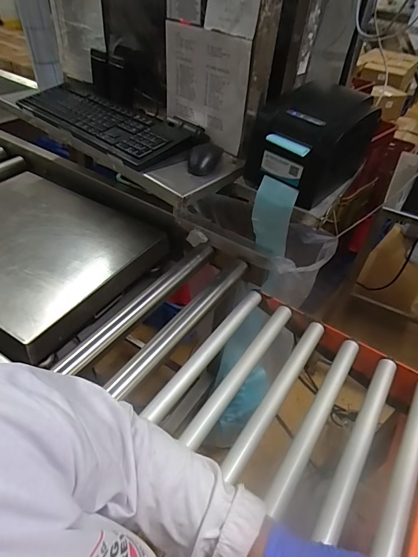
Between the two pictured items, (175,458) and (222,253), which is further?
(222,253)

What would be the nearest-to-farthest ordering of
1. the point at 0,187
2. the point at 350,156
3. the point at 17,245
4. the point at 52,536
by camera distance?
the point at 52,536, the point at 350,156, the point at 17,245, the point at 0,187

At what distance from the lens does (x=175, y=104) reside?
0.818 m

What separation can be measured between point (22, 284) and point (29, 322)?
0.331 ft

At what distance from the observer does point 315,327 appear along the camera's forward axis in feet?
2.373

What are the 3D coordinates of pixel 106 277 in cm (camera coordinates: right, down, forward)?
(-21.7, -0.3, 77.5)

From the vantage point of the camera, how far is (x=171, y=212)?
3.067 feet

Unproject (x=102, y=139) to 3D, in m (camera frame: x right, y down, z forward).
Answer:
(-0.217, -0.285, 0.746)

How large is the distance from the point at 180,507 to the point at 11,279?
598 mm

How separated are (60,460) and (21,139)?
1.150 metres

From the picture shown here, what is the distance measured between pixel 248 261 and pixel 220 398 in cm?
35.9

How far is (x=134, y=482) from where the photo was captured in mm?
352

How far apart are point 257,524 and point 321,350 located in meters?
0.479

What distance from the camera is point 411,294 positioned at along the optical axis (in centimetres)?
203.2

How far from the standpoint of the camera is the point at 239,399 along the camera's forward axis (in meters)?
1.173

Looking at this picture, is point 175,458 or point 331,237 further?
point 331,237

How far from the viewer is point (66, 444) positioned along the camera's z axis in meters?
0.257

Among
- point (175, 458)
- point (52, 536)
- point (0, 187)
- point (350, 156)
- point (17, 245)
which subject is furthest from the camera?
point (0, 187)

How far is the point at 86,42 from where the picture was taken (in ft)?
2.882

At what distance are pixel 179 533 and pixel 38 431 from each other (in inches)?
7.88

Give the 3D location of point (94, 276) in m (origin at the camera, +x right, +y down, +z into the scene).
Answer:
(-0.241, -0.004, 0.770)

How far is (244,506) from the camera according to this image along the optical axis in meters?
0.346
